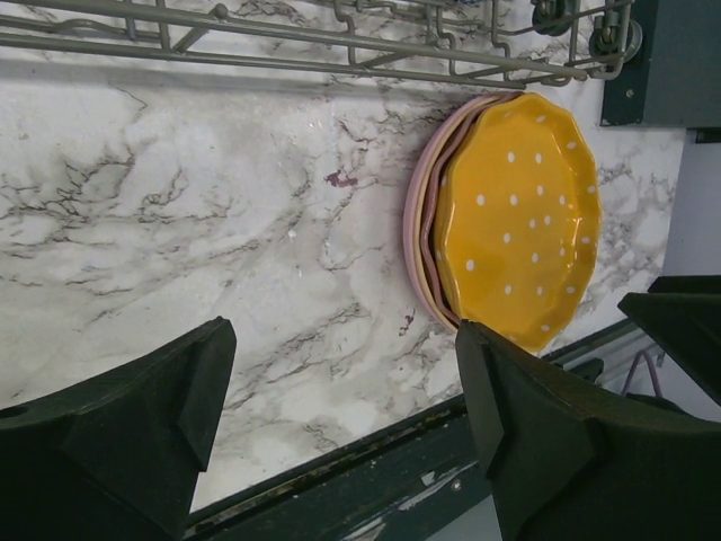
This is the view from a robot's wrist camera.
Q: How far apart sideways are the gripper tips and the orange white-dotted plate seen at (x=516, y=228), and in what direction, in metres? Count right as positive.
A: 0.126
Q: Check whether the rack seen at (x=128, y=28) sits less than 0.095 metres away from the jaw tips. Answer yes or no.
A: No
Q: Along the tool's pointing axis, how far past the tip is the orange white-dotted plate, in metres?
A: 0.169
